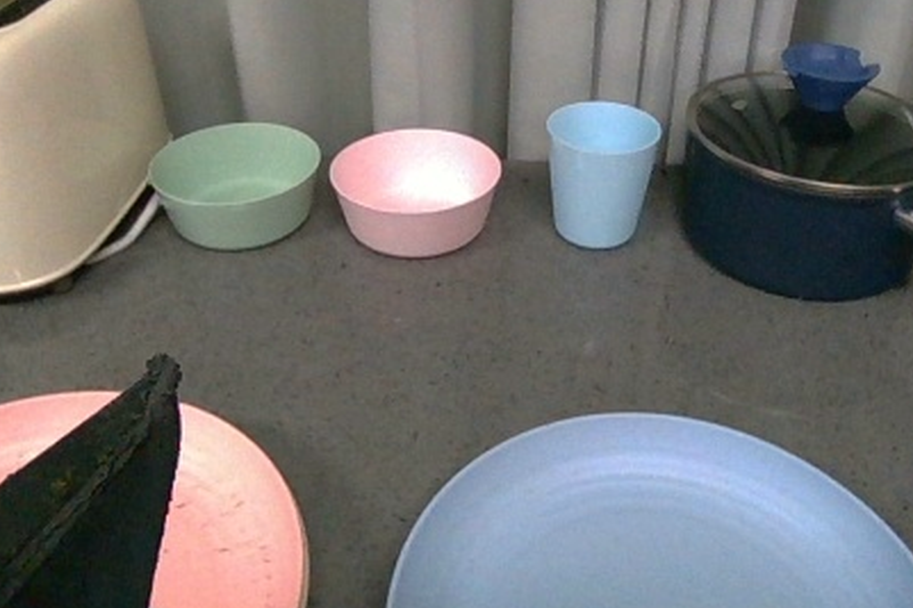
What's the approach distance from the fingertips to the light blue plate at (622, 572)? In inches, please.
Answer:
7.3 in
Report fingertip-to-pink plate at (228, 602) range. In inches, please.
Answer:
13.0 in
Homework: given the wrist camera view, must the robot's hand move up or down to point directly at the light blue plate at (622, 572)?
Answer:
down
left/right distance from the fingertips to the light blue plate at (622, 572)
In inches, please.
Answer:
right 2.2 in
